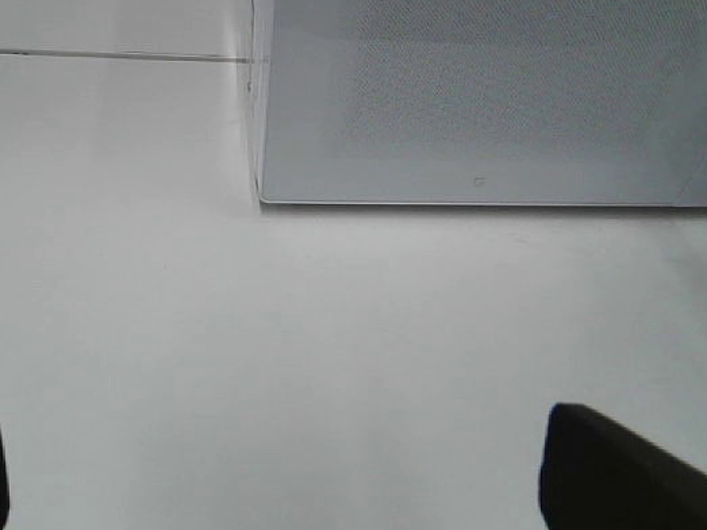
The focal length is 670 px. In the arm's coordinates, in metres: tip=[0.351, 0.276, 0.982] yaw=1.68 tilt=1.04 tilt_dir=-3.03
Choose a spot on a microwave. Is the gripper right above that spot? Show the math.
Microwave: pixel (541, 96)
Where the gripper would land: below the image
Gap right in the image ~ 0.183 m
Gap up in the image ~ 0.339 m
Image right, in the arm's axes = (cos(yaw), sin(yaw)) = (cos(1.68), sin(1.68)) = (-0.109, 0.994)
Image up, in the arm's axes = (-sin(yaw), cos(yaw)) = (-0.994, -0.109)
Move = gap right * image right + gap up * image up = 0.183 * (-0.109, 0.994) + 0.339 * (-0.994, -0.109) = (-0.357, 0.145) m
New position = tip + move = (0.351, 0.276) + (-0.357, 0.145) = (-0.006, 0.421) m
Length of the move = sqrt((-0.357)**2 + 0.145**2) = 0.385 m
Lined up (within 0.02 m)? 0.385 >= 0.02, so no
